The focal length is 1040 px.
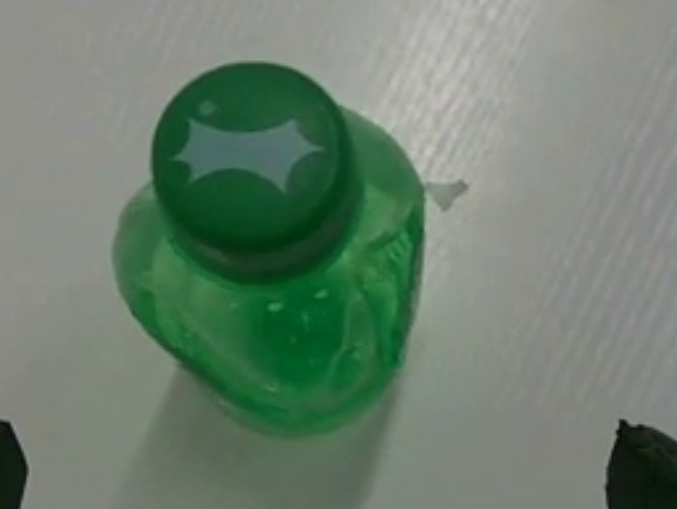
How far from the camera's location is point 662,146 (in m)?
0.312

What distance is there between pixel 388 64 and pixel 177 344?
148 millimetres

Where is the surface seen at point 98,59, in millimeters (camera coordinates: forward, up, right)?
(319, 59, -73)

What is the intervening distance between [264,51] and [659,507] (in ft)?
0.735

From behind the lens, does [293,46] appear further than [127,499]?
Yes

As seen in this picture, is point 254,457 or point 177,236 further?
point 254,457

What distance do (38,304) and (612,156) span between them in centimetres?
17.6

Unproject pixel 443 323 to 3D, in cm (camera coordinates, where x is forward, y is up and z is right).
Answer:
(30.0, -2.0, 3.1)

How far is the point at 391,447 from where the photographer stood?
292 mm

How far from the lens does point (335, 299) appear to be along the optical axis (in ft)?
0.576

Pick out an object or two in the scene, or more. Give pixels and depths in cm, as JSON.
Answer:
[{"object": "green bottle", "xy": [270, 262], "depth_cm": 15.1}]

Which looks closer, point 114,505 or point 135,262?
point 135,262

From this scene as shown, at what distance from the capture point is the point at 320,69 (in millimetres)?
318

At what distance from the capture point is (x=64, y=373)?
0.975ft

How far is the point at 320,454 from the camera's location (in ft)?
0.956

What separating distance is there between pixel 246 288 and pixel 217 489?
0.142 metres

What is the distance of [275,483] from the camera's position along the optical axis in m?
0.290

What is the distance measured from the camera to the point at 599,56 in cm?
31.9
